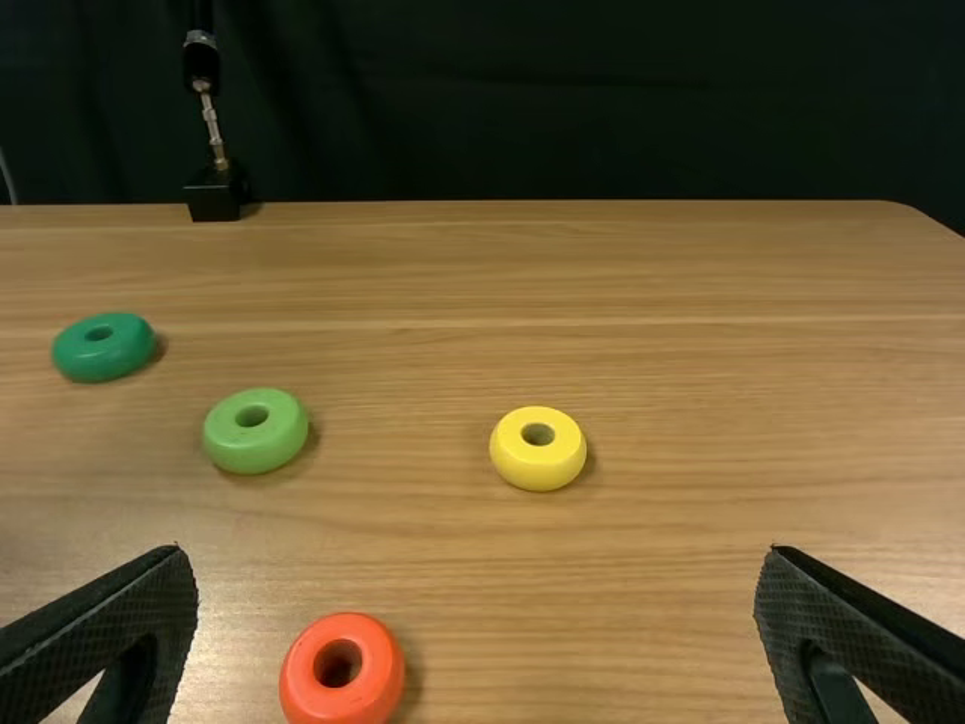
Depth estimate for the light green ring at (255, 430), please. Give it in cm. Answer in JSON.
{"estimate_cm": 30}

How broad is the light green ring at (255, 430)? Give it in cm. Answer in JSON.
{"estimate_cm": 5}

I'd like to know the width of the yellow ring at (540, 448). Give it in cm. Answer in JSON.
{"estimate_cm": 5}

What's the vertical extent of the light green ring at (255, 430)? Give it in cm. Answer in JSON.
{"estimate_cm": 2}

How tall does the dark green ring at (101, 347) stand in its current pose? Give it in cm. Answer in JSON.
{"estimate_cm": 2}

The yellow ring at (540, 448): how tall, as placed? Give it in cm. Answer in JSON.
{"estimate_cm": 2}

